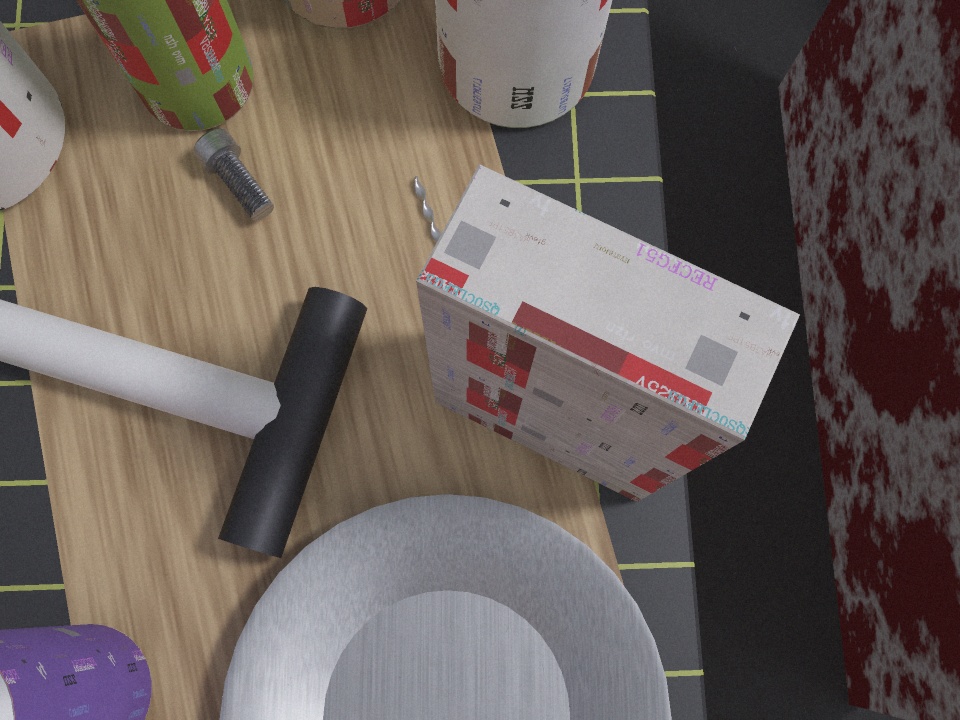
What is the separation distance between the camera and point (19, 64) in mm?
410

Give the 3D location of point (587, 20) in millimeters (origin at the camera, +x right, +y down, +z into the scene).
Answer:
(42, -132, 389)

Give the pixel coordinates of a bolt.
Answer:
(232,171)

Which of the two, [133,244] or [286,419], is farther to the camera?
[133,244]

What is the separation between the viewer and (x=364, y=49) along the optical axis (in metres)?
0.472

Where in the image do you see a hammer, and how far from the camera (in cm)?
(215, 397), 40.7 cm

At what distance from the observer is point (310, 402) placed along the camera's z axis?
0.407 meters

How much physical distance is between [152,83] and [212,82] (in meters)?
0.025

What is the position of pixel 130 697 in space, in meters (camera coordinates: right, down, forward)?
(-0.131, 0.126, 0.374)

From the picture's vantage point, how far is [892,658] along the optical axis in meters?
1.053

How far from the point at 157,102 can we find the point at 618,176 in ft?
0.679

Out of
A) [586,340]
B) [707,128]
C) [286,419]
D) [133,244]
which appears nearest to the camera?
[586,340]

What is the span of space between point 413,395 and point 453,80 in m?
0.142

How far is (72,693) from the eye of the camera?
32.2cm

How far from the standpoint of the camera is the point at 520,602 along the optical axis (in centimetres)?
40.8

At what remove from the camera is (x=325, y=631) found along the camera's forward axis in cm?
40.2

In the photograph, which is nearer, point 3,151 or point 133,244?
point 3,151

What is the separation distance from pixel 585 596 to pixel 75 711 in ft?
0.626

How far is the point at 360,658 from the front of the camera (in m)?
0.404
